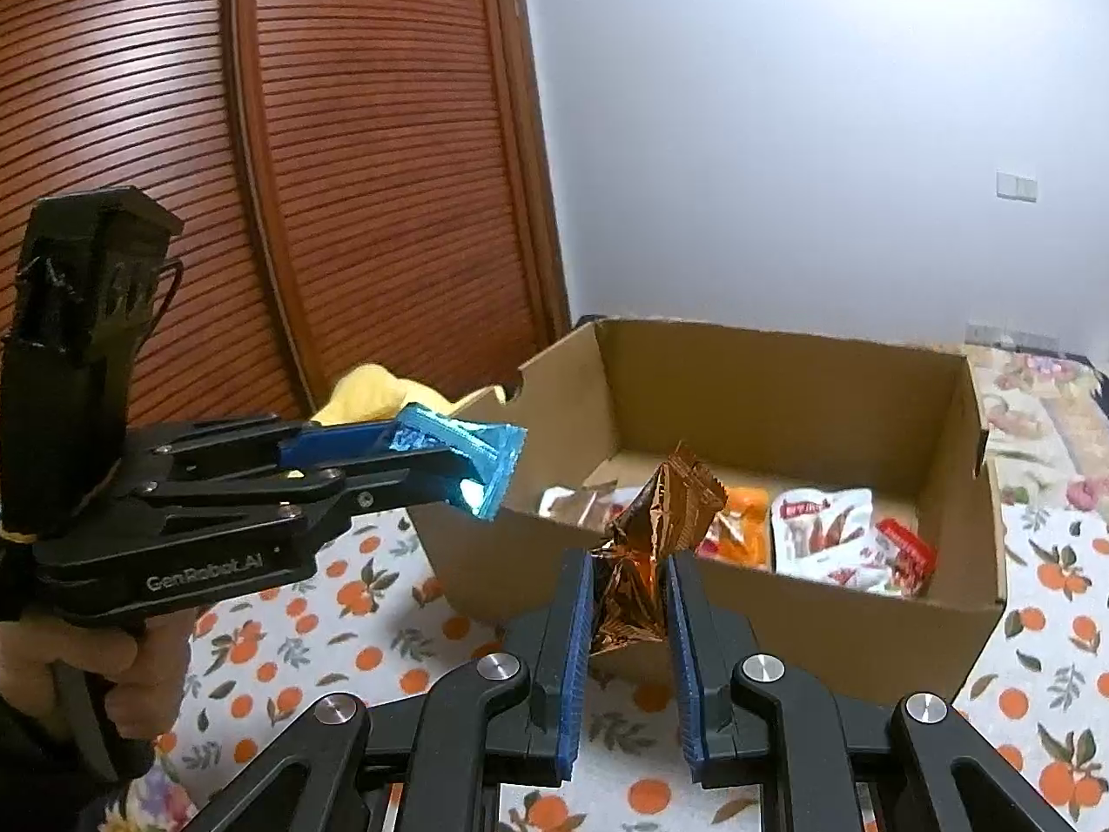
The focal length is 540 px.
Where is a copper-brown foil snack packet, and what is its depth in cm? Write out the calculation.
Pixel: (675, 506)
Opposite edges: (604, 649), (692, 453)
Size in pixels = sqrt((692 - 604)^2 + (649 - 453)^2) = 215 px
Real size: about 5.6 cm
Distance = focal length * real size / size in pixels = 540 * 5.6 / 215 = 14.1 cm
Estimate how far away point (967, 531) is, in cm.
21.9
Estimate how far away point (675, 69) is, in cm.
178.1
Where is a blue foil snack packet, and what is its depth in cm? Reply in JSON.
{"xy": [492, 447], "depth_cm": 18.9}
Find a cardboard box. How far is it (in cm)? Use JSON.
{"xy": [777, 412], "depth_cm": 41.1}
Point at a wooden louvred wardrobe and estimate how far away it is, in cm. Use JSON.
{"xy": [274, 38], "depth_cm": 58.5}
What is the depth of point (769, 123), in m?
1.76
